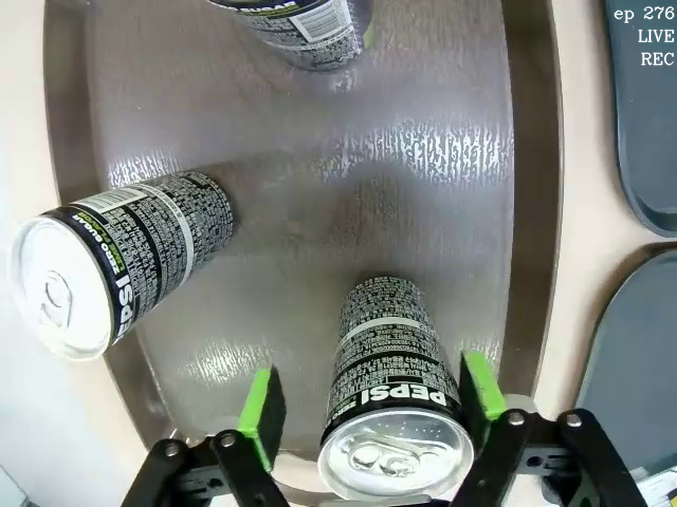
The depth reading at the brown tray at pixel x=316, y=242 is 21.2 cm.
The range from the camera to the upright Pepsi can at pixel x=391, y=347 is 13.5 cm.
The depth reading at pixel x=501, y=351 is 22.8 cm.
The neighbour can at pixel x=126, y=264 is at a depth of 10.9 cm.
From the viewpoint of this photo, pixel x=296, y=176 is 20.0 cm away.
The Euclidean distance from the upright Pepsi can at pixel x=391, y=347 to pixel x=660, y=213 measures 20.9 cm.
